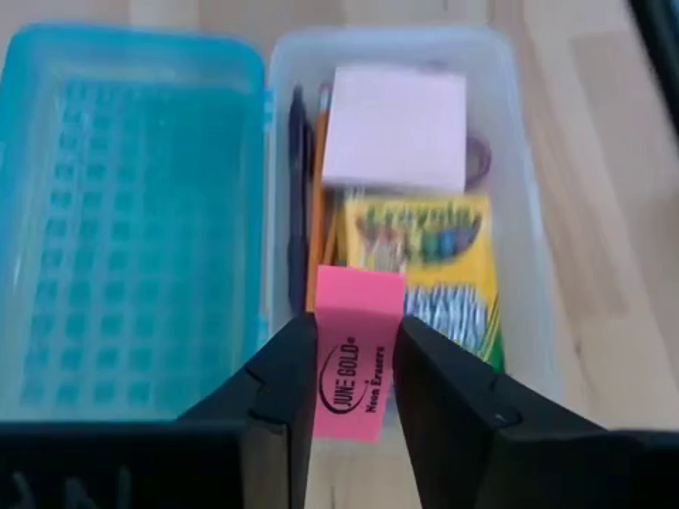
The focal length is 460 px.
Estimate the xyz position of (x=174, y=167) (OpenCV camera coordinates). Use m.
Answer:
(-0.094, -0.049, 0.255)

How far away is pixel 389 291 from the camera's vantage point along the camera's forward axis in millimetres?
92

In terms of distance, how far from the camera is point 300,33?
0.288 meters

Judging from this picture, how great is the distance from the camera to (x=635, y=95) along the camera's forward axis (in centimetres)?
28.2

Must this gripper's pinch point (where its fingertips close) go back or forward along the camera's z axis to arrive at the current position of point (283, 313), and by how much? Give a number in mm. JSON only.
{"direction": "forward", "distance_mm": 115}

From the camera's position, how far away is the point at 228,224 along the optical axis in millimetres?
248

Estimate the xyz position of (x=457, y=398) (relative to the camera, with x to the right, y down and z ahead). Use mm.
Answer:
(18, 22, 70)

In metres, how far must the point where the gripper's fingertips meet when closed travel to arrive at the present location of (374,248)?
0.101

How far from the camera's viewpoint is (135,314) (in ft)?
0.763

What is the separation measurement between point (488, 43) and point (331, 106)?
0.119 metres

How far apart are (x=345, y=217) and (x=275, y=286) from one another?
0.162 feet

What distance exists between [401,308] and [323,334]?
17mm

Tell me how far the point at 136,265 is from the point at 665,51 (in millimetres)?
341

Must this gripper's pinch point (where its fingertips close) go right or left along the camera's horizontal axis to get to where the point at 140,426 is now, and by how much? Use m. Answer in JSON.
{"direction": "left", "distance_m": 0.021}

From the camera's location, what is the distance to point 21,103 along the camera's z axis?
26.3 centimetres

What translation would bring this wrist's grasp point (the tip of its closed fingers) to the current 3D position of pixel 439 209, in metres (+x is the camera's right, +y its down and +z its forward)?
(0.041, -0.041, 0.104)

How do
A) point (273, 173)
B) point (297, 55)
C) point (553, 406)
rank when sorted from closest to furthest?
point (553, 406), point (273, 173), point (297, 55)

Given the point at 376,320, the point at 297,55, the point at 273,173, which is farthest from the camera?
the point at 297,55

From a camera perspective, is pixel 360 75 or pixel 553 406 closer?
pixel 553 406

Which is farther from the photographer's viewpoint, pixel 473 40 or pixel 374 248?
pixel 473 40

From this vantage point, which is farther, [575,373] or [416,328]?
[575,373]

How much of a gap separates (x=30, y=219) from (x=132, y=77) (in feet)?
0.345

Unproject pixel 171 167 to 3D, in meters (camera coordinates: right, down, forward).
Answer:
(-0.095, -0.049, 0.255)

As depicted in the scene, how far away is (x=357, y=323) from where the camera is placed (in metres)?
0.093

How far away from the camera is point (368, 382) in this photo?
0.331 ft

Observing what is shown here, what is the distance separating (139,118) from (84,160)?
4.0cm

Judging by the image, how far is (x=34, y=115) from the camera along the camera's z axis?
0.871 feet
